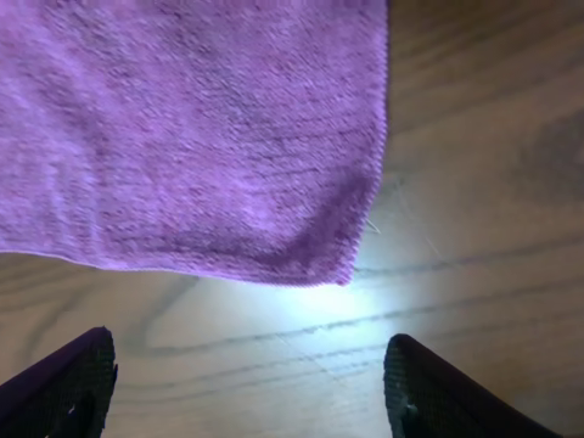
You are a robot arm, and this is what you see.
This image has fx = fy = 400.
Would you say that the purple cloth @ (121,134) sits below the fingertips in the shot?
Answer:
No.
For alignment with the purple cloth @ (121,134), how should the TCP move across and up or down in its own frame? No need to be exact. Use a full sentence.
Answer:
The alignment correction needed for the purple cloth @ (121,134) in the tool frame is 63mm to the left and 28mm up.
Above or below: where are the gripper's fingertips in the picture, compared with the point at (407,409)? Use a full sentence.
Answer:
In the picture, the gripper's fingertips are above the point at (407,409).
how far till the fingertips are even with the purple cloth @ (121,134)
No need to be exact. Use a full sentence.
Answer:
The forward distance from the fingertips along the approach axis to the purple cloth @ (121,134) is 120mm.
